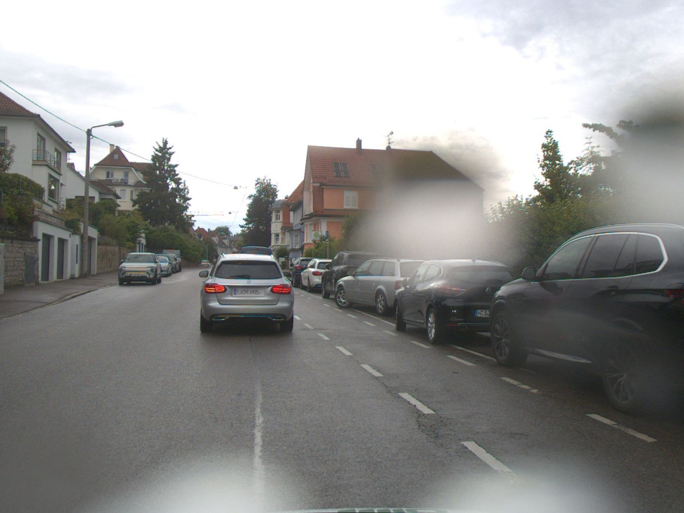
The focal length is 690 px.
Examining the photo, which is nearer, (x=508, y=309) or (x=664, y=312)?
(x=664, y=312)

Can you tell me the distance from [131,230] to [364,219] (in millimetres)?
32682

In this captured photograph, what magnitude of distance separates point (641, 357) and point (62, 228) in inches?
1292

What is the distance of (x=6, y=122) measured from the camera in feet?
170

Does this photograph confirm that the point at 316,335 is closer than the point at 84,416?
No

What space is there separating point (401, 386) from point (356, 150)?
68564 mm

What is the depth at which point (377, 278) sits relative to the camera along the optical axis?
18.4 metres

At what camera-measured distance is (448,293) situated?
456 inches

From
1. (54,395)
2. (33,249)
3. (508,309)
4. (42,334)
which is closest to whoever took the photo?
(54,395)

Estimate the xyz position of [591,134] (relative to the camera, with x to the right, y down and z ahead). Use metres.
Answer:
(6.51, -3.03, 17.89)

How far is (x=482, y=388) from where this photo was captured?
7.41 m

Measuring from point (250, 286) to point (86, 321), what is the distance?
5.04 meters

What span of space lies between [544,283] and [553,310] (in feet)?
1.52

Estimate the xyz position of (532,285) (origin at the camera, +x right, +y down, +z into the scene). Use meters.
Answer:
(2.43, 0.36, 8.73)

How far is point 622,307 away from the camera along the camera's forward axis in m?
6.69

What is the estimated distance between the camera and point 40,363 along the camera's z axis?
951 cm

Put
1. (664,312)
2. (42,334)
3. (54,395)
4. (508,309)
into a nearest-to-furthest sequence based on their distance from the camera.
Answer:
(664,312) → (54,395) → (508,309) → (42,334)

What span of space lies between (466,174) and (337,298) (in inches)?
2151

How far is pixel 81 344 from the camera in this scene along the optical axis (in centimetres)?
1129

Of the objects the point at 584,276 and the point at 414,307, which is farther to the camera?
the point at 414,307

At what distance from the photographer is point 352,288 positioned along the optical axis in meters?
20.0

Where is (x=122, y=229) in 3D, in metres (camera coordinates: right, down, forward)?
(-18.36, -2.13, 58.02)

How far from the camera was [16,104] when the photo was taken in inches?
2092
